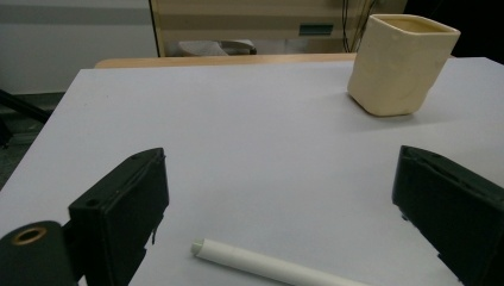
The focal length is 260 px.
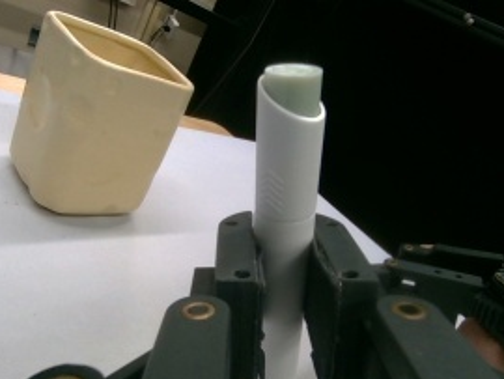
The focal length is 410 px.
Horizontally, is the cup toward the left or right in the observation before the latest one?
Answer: Right
